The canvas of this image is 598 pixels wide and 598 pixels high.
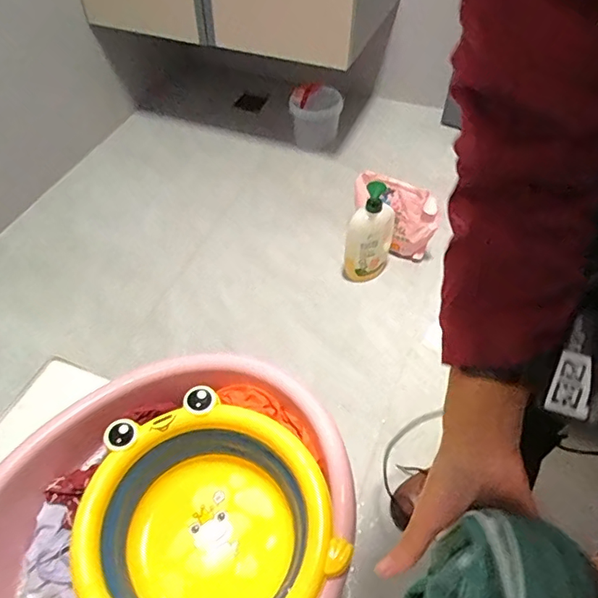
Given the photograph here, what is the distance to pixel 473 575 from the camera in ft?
0.991

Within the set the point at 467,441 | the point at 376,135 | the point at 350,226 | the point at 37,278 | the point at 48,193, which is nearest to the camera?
the point at 467,441

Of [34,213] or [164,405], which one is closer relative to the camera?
[164,405]

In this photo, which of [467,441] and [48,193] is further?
[48,193]

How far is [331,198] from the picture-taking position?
1.430 m

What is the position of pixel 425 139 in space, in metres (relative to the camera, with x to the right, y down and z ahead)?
(0.385, -0.485, 1.569)

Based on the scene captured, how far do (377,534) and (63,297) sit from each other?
2.940 ft

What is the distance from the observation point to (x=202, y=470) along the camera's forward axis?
0.680m

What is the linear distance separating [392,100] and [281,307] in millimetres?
807

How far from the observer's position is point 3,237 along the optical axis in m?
1.250

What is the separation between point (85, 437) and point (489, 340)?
0.586 meters

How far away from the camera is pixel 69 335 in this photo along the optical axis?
1.130 meters

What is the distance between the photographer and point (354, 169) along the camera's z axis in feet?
4.996

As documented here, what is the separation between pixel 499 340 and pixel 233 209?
1113mm

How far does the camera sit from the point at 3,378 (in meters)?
1.027

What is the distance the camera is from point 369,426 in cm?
96.6

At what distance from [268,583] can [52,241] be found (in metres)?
1.035

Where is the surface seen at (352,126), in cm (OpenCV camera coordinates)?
(16.3, -53.0, 157.7)

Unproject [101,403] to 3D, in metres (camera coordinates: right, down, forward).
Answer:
(-0.279, 0.148, 0.691)

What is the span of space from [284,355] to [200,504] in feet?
1.593

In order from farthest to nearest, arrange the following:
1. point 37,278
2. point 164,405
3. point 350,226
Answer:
point 37,278, point 350,226, point 164,405

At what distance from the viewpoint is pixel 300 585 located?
52.6 cm
